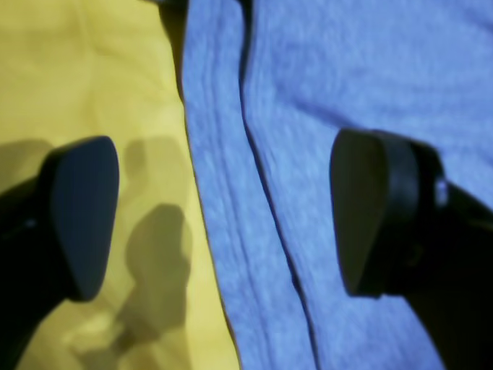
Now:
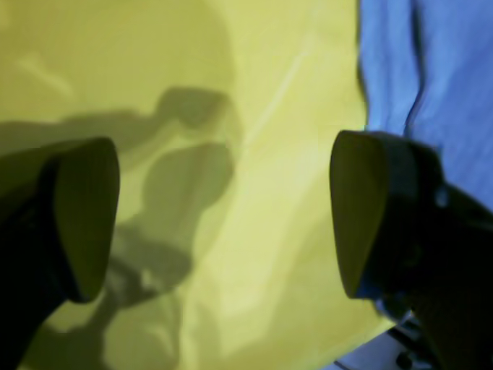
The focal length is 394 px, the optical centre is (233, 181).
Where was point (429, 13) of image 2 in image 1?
out of view
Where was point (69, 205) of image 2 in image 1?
on the gripper
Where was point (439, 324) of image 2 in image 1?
on the gripper
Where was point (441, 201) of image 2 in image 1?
on the gripper
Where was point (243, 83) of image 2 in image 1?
out of view
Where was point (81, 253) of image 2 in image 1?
on the gripper
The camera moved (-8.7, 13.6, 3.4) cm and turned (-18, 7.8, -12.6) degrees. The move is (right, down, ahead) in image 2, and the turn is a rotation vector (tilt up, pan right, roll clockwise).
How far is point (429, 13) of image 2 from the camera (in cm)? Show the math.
In image 1: out of view, so can't triangulate
Depth ≈ 20.1 cm
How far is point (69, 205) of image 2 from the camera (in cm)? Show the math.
In image 1: it moves with the camera, so can't triangulate
Depth ≈ 8.2 cm
